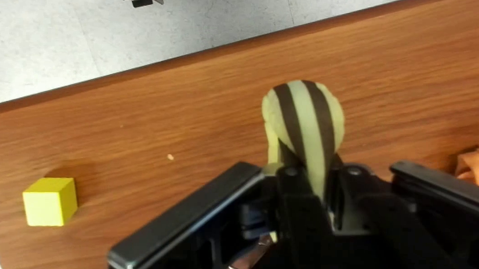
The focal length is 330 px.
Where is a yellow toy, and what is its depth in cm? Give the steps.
Location: (49, 197)
Endpoints: (50, 177), (50, 225)
Span in pixels = 225 - 177 = 48 px
Real span ≈ 4.1 cm
Distance = focal length × real span / span in pixels = 330 × 4.1 / 48 = 28.2 cm
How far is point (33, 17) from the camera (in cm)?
102.6
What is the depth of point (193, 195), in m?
0.111
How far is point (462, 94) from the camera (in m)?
0.279
